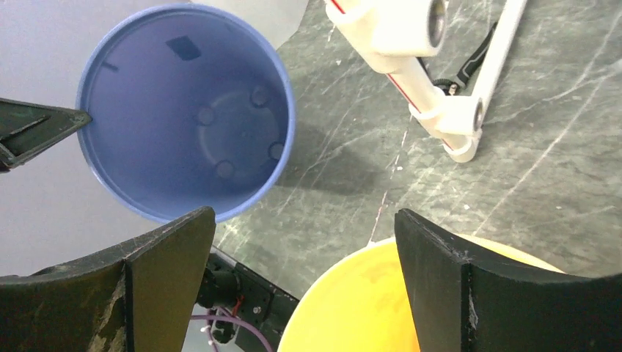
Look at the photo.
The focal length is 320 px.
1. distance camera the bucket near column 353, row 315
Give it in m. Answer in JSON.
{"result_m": 0.284}
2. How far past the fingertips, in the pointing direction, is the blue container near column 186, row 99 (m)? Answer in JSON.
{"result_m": 0.281}
